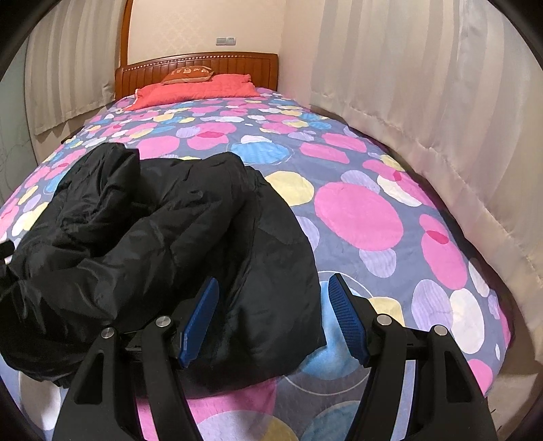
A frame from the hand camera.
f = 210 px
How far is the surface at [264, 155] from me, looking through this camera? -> roughly 46.2 cm
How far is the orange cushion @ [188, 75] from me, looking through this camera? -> roughly 104.2 cm
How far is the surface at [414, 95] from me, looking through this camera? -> roughly 37.7 cm
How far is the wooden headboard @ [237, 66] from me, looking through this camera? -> roughly 133.6 cm
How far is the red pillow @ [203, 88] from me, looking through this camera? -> roughly 108.4 cm
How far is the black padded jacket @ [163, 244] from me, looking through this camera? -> roughly 10.4 cm
